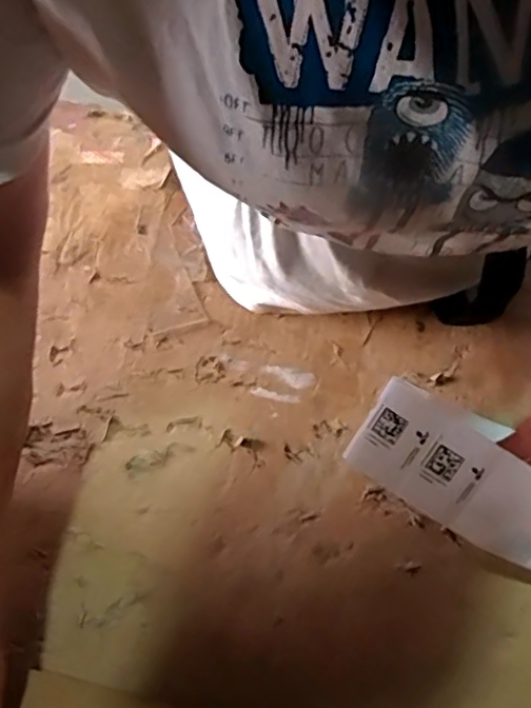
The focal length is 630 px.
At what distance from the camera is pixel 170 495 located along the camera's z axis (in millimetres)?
481

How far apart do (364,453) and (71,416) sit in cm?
24.4

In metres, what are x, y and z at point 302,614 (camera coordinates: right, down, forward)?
(0.027, 0.187, 0.441)

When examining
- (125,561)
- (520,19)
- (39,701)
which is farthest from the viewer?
(125,561)

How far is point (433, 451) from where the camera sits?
387mm

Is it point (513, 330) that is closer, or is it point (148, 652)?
point (148, 652)

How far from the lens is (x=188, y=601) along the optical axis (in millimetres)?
452

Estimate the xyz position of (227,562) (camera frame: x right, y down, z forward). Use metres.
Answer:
(-0.028, 0.154, 0.460)

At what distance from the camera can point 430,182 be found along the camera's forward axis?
0.791 ft

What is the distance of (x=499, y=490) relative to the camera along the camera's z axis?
0.383m

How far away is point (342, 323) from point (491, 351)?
0.402 feet

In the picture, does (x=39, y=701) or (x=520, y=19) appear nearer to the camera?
(x=520, y=19)

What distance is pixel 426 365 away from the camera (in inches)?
19.59

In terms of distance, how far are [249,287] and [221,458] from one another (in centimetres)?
13.5

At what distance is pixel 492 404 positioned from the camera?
481 millimetres

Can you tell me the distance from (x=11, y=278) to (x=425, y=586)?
343 mm

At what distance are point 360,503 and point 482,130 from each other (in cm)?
31.6

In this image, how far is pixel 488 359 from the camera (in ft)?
1.620

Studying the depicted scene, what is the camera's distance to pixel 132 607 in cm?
45.4

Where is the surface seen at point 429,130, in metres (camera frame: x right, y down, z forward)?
(0.057, -0.078, 0.217)

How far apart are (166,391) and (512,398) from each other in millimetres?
275

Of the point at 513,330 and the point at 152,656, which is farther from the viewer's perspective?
the point at 513,330

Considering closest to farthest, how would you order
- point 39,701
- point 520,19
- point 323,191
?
point 520,19 < point 323,191 < point 39,701
